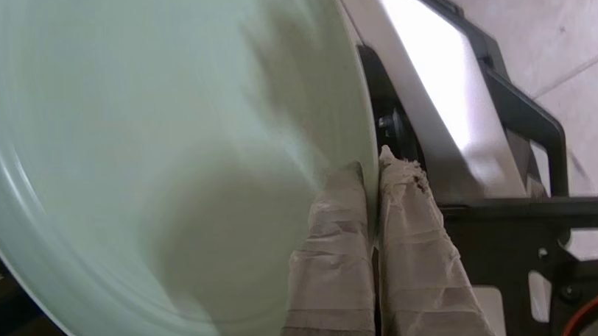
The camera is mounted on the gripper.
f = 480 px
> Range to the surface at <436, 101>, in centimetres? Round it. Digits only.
47
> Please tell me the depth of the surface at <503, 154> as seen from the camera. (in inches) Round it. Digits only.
19
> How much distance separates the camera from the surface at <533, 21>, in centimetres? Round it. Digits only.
63
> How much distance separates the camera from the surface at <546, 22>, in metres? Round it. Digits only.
0.62
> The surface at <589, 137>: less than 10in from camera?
no
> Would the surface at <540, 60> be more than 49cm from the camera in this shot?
yes
